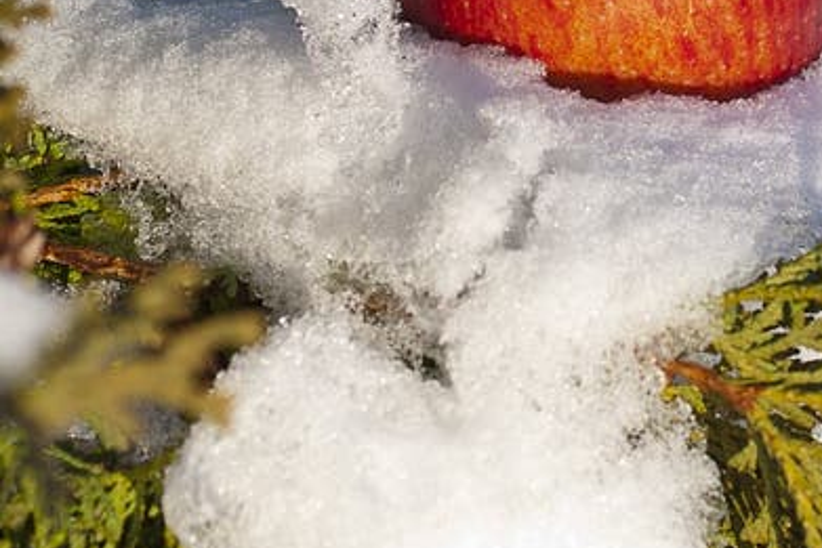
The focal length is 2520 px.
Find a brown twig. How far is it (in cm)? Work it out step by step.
Pixel: (97, 261)
Edge pixels: (45, 250), (158, 271)
Size in the image = √((158 − 45)² + (271 − 250)²) = 115 px
True size ≈ 1.9 cm
Distance from the camera = focal length × true size / size in the image = 2520 × 1.9 / 115 = 41.6 cm
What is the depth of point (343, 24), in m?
0.427
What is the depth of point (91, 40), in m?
0.442
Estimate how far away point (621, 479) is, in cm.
39.3
